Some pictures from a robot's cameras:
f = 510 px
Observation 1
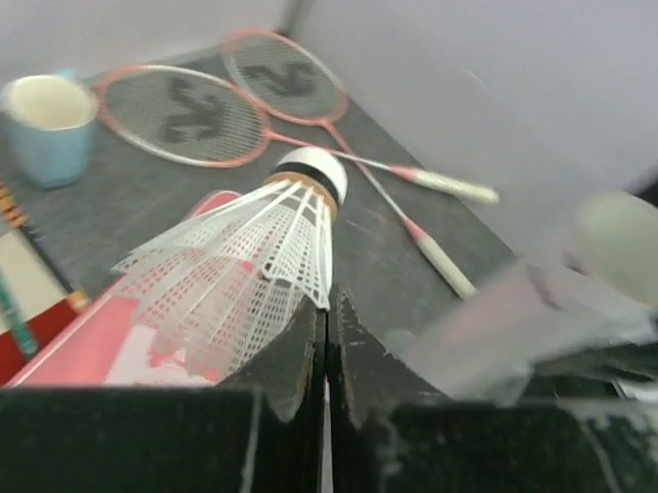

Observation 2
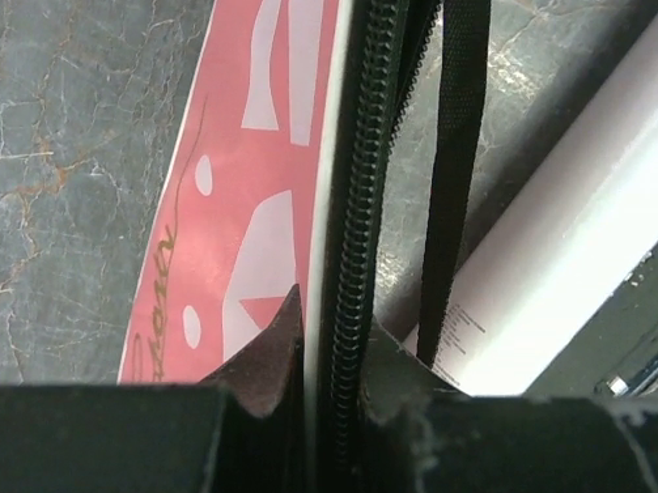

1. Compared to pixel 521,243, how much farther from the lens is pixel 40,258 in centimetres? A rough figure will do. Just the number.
5
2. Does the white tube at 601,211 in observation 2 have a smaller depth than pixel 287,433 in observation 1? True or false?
false
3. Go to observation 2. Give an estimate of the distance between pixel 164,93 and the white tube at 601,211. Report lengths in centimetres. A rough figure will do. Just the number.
22
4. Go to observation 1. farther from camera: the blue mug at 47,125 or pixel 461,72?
pixel 461,72
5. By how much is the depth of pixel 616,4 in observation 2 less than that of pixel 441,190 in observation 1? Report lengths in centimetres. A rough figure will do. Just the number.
64
